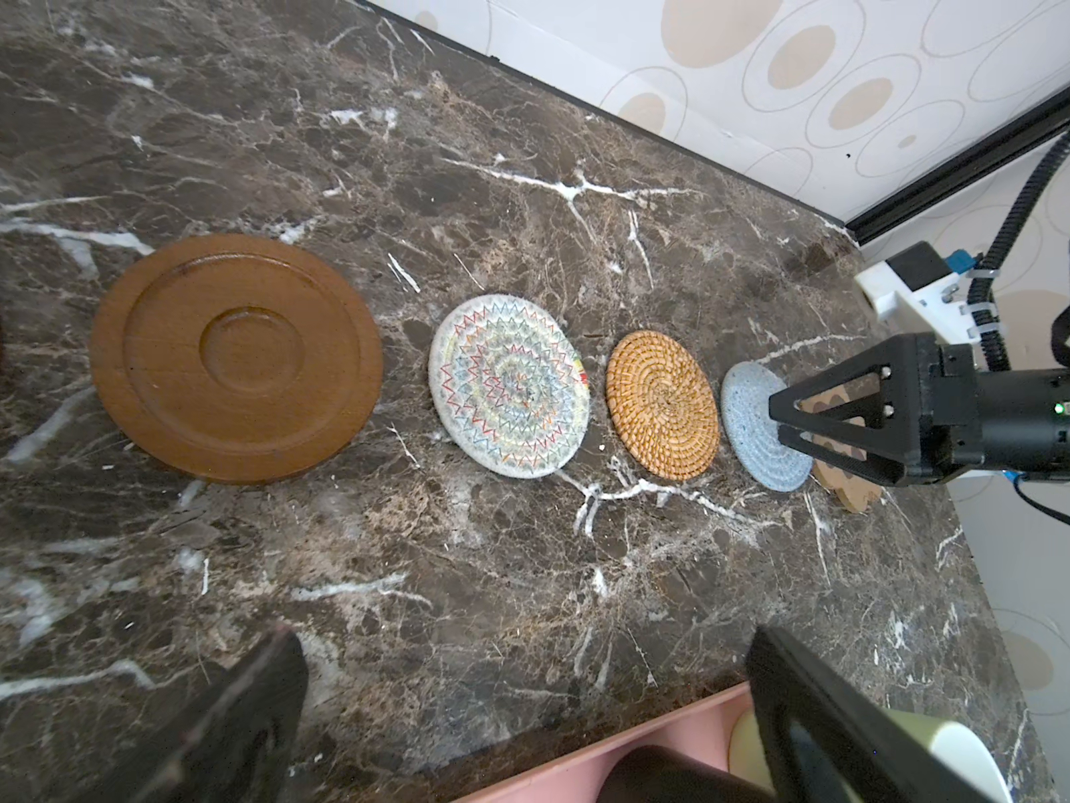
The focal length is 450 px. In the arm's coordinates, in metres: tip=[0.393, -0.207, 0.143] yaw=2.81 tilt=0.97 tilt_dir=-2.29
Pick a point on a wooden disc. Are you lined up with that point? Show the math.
Wooden disc: at (235, 341)
Where the gripper would land if lowered vertically: (378, 634)
Gap right in the image ≈ -0.079 m
Gap up in the image ≈ 0.112 m
Image right, in the arm's axes = (cos(yaw), sin(yaw)) = (cos(2.81), sin(2.81)) = (-0.946, 0.326)
Image up, in the arm's axes = (-sin(yaw), cos(yaw)) = (-0.326, -0.946)
Move = gap right × image right + gap up × image up = -0.079 × (-0.946, 0.326) + 0.112 × (-0.326, -0.946) = (0.038, -0.132) m
Goal = tip + move = (0.393, -0.207) + (0.038, -0.132) = (0.431, -0.339) m
Length of the move = √(0.038² + (-0.132)²) = 0.137 m
Lined up (within 0.02 m)? 0.137 ≥ 0.02, so no
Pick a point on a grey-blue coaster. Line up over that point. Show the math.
Grey-blue coaster: at (775, 464)
Where the gripper would land if lowered vertically: (378, 634)
Gap right in the image ≈ 0.297 m
Gap up in the image ≈ 0.109 m
Image right, in the arm's axes = (cos(yaw), sin(yaw)) = (cos(2.81), sin(2.81)) = (-0.946, 0.326)
Image up, in the arm's axes = (-sin(yaw), cos(yaw)) = (-0.326, -0.946)
Move = gap right × image right + gap up × image up = 0.297 × (-0.946, 0.326) + 0.109 × (-0.326, -0.946) = (-0.316, -0.006) m
Goal = tip + move = (0.393, -0.207) + (-0.316, -0.006) = (0.077, -0.213) m
Length of the move = √((-0.316)² + (-0.006)²) = 0.316 m
Lined up before moving (within 0.02 m)? 0.316 ≥ 0.02, so no
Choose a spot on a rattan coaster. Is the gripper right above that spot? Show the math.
Rattan coaster: at (659, 389)
Where the gripper would land if lowered vertically: (378, 634)
Gap right in the image ≈ 0.180 m
Gap up in the image ≈ 0.147 m
Image right, in the arm's axes = (cos(yaw), sin(yaw)) = (cos(2.81), sin(2.81)) = (-0.946, 0.326)
Image up, in the arm's axes = (-sin(yaw), cos(yaw)) = (-0.326, -0.946)
Move = gap right × image right + gap up × image up = 0.180 × (-0.946, 0.326) + 0.147 × (-0.326, -0.946) = (-0.218, -0.080) m
Goal = tip + move = (0.393, -0.207) + (-0.218, -0.080) = (0.175, -0.287) m
Length of the move = √((-0.218)² + (-0.080)²) = 0.232 m
Lined up (within 0.02 m)? 0.232 ≥ 0.02, so no
